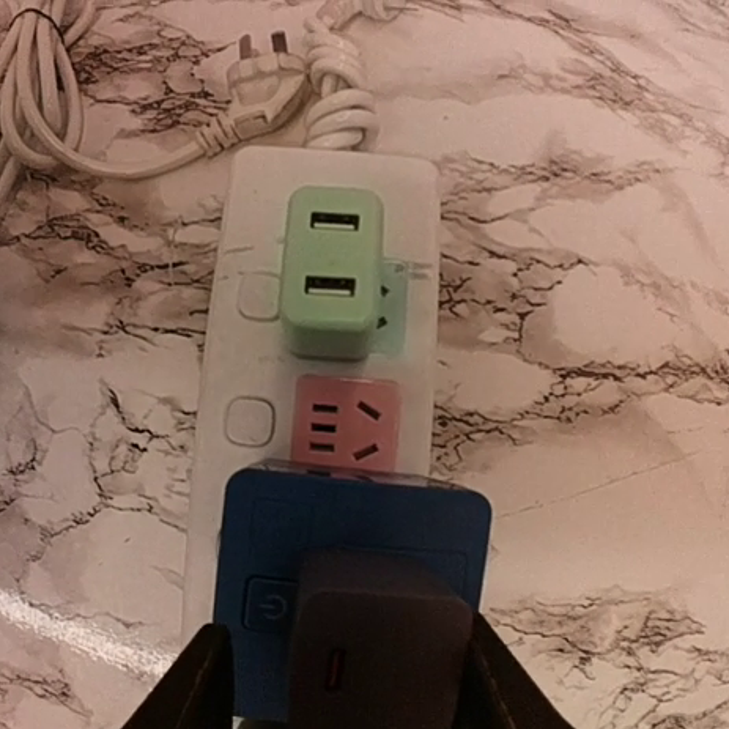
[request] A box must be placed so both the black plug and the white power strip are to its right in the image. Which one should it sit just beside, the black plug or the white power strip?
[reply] the white power strip
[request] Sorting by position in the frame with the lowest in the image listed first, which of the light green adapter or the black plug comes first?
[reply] the black plug
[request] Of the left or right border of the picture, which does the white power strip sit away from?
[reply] right
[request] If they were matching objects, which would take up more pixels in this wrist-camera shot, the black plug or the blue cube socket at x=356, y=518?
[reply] the black plug
